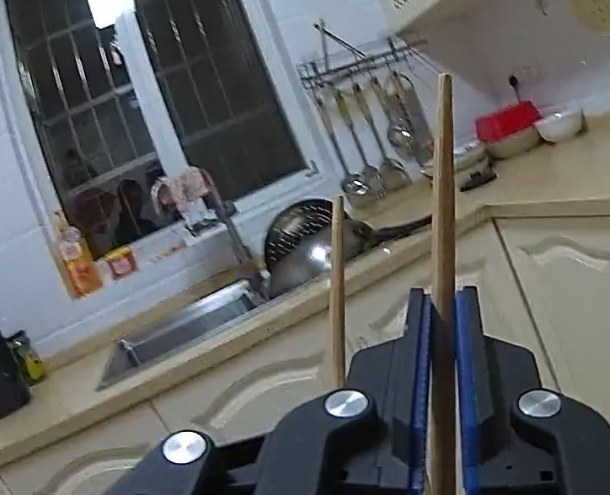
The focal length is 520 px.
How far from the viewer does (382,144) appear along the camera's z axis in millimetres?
1698

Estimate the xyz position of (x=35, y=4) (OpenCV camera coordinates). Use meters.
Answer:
(-0.978, -0.750, 1.471)

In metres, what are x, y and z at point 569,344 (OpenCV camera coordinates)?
(0.606, 0.248, 1.104)

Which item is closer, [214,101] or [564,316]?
[564,316]

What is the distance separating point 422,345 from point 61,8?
72.00 inches

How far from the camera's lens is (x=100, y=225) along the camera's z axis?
1.596 meters

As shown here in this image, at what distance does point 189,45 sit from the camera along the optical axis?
5.312ft

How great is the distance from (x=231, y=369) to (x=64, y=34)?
4.032 feet

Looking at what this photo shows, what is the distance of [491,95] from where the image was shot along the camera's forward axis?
1.778 meters

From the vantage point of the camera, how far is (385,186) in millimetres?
1695

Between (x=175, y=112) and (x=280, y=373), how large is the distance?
0.963 metres

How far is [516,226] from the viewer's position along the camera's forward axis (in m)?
1.091

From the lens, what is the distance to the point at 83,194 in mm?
1571

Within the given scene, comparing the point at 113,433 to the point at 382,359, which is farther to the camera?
the point at 113,433

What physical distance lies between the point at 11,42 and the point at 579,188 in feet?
5.643

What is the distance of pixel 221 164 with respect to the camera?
168.3cm

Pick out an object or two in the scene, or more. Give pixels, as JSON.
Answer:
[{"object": "sink", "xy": [188, 327]}]

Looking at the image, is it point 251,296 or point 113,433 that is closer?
point 113,433
